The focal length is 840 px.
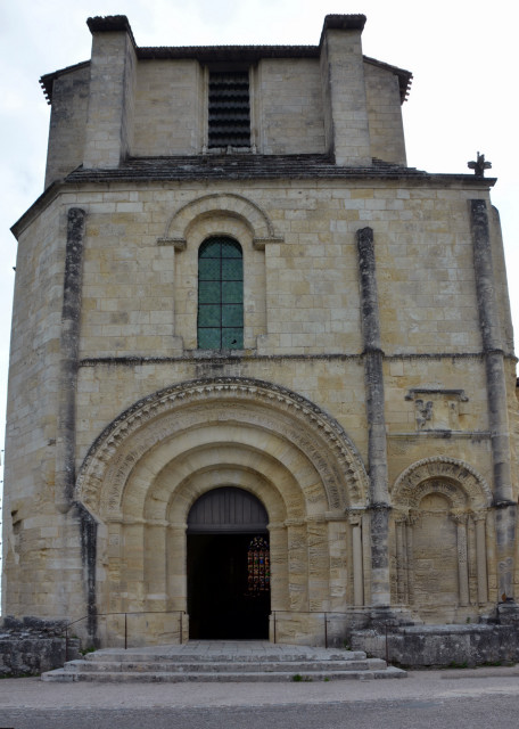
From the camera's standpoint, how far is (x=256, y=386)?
1460cm

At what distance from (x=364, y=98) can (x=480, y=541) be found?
29.5ft

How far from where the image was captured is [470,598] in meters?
14.1

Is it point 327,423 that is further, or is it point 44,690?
point 327,423

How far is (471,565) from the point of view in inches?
561

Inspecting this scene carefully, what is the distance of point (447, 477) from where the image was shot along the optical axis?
47.5ft

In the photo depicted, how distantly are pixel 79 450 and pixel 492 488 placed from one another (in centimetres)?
709

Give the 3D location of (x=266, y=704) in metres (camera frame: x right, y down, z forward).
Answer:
(0.09, 3.92, 9.69)

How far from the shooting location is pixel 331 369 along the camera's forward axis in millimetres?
14773

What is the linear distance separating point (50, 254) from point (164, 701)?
28.7ft

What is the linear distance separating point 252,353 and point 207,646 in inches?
197

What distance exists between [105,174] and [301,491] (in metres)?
7.06

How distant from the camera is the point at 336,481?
14430mm

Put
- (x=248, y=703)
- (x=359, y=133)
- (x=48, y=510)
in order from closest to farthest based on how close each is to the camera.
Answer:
(x=248, y=703), (x=48, y=510), (x=359, y=133)

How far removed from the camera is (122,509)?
14.4 metres

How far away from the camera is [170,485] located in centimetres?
1479

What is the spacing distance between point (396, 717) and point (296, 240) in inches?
359

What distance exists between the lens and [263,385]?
47.9 feet

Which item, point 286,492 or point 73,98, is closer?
point 286,492

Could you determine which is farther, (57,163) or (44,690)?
(57,163)

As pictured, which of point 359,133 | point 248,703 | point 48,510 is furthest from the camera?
point 359,133

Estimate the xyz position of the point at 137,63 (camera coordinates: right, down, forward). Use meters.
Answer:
(-2.73, -6.71, 18.73)

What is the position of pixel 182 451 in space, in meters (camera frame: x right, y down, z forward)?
(-1.35, 1.52, 14.71)
